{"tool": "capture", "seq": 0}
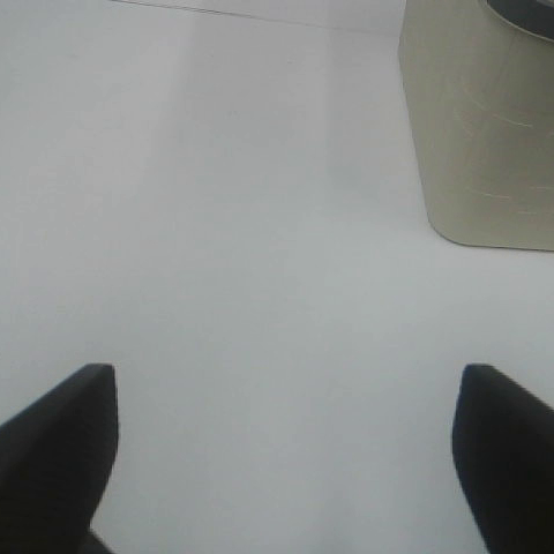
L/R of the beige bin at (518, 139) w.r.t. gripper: right
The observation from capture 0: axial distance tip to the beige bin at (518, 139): 25.4 centimeters
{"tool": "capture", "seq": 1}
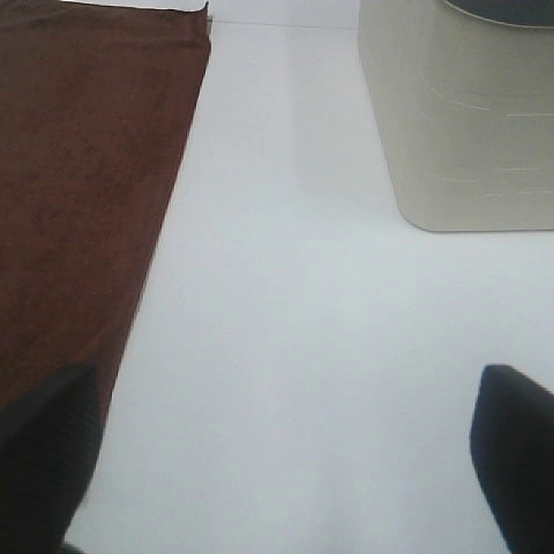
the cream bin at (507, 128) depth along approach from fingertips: 26.4 centimeters
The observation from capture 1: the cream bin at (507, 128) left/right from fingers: 14.3 centimeters to the right
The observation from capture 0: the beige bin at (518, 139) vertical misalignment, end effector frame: 1.3 centimeters up
